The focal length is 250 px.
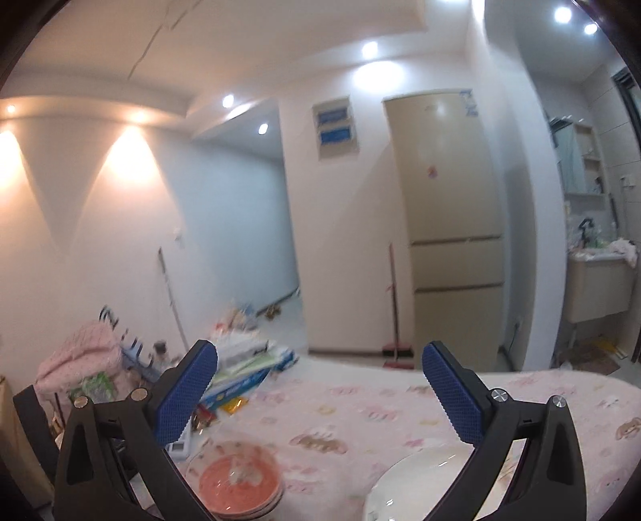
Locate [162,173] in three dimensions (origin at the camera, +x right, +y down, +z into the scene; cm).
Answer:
(-162.7, -99.2, 201.4)

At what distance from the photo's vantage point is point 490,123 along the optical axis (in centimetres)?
123.7

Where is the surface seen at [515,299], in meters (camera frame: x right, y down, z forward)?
(1.362, 0.205, 1.311)

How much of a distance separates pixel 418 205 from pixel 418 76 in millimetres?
1232

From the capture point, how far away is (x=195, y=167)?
2.431 metres

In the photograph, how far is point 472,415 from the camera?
0.203 ft

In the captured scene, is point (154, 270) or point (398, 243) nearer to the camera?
point (398, 243)

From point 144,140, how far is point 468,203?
277.6 cm

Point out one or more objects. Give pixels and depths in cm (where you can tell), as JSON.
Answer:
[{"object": "broom", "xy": [395, 309], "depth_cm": 152.2}, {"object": "beige fridge", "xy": [449, 225], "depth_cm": 109.3}, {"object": "pink bowls", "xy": [240, 485]}, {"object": "white plate", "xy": [421, 481]}]

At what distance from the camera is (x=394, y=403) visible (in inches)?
16.59

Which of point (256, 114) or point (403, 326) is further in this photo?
point (256, 114)

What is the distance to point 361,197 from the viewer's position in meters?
1.725

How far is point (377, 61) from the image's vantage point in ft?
4.727

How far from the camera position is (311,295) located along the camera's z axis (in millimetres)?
2031

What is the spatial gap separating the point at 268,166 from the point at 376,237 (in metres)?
2.808

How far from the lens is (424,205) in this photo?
1129 mm

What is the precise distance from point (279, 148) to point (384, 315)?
2874 millimetres

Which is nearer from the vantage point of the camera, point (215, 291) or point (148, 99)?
point (148, 99)
